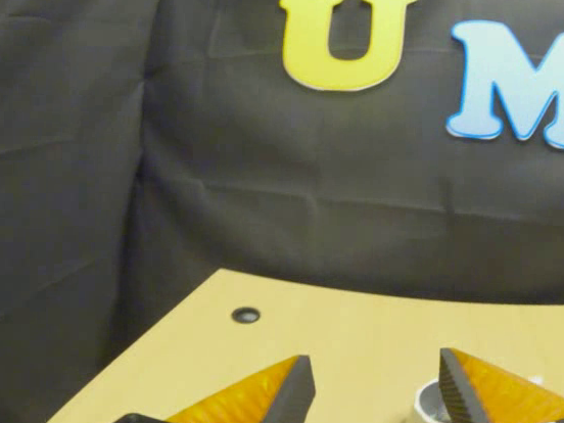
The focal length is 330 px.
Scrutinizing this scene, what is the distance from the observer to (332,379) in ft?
1.51

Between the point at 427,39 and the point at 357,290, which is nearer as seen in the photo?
the point at 427,39

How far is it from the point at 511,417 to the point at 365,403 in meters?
0.42

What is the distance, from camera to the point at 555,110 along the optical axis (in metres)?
0.54

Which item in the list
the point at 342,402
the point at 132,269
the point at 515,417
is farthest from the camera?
the point at 132,269

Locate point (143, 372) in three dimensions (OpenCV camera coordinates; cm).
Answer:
(-26.3, 30.6, 47.1)

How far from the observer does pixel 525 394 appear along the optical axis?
7.5 centimetres

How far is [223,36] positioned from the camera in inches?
35.09

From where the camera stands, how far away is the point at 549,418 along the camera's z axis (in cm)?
5.6

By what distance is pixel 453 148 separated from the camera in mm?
690

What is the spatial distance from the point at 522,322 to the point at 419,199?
41.6 centimetres

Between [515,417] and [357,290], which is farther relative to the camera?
[357,290]

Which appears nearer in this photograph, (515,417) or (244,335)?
(515,417)

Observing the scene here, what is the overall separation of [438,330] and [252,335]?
0.36 m

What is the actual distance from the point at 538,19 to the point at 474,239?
0.70m

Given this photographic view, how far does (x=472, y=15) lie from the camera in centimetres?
58.0

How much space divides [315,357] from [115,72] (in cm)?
109.1

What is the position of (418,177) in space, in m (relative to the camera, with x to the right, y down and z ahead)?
(0.328, -0.096, 0.739)

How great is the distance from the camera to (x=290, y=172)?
0.88 meters

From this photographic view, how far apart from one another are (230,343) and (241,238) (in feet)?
1.49

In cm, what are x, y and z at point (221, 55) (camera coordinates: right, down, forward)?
(-22.0, -53.5, 90.3)

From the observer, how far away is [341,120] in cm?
79.5

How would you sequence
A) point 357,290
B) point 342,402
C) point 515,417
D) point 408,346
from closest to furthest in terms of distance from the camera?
point 515,417 → point 342,402 → point 408,346 → point 357,290
